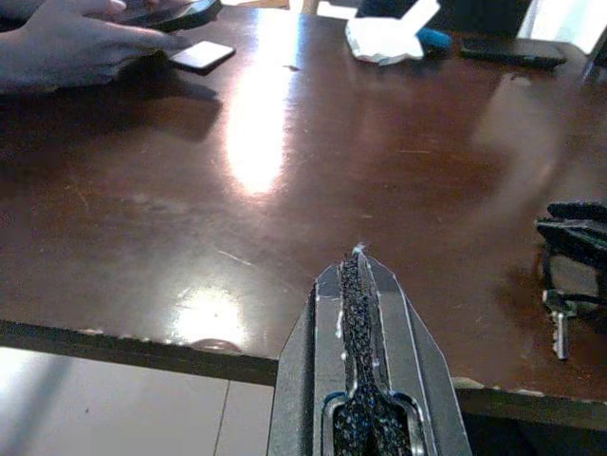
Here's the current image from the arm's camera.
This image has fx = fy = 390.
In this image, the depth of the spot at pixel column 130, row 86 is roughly 434 millimeters.
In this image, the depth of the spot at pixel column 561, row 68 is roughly 601 millimeters.
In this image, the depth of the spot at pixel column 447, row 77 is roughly 537 millimeters.
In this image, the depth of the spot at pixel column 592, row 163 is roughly 397 millimeters.
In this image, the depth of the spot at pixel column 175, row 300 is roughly 235 millimeters.
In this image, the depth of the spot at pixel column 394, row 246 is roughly 287 millimeters.
